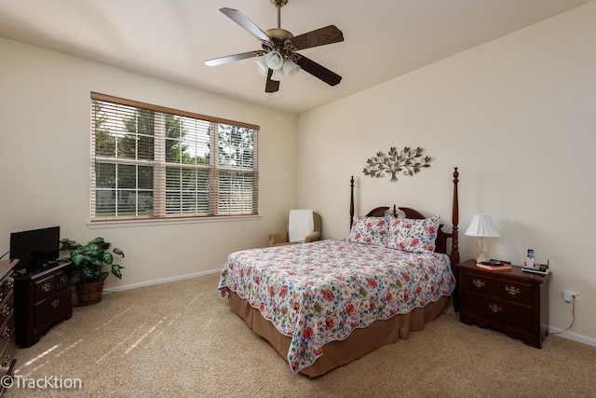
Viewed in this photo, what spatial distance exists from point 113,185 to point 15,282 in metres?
1.53

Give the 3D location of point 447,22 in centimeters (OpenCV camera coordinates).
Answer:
(141, -166, 256)

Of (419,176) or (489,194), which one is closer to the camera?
(489,194)

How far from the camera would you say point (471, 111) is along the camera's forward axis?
3.05m

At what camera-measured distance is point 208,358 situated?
2.12m

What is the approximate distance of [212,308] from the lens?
3.07 m

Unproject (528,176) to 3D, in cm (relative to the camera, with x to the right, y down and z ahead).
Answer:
(224, -22, 265)

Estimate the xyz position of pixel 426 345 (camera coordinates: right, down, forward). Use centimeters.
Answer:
(109, 124, 231)

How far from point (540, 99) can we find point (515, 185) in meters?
0.83

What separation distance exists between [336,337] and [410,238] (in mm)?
1690

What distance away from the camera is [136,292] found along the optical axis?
11.5 ft

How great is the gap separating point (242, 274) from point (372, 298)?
1243 mm

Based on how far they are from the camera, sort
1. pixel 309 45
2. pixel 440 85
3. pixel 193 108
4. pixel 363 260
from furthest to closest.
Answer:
pixel 193 108 → pixel 440 85 → pixel 363 260 → pixel 309 45

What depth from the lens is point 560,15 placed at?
2.47 metres

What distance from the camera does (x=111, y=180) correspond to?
138 inches

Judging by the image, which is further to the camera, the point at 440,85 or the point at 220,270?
the point at 220,270

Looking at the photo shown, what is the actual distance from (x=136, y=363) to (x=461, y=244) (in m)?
3.37

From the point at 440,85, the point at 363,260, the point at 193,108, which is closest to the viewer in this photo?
the point at 363,260

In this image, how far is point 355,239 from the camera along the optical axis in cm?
375

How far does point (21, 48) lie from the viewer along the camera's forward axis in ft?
9.59

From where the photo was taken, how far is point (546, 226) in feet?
8.36

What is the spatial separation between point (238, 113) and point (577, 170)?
427 cm

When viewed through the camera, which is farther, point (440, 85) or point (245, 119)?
point (245, 119)
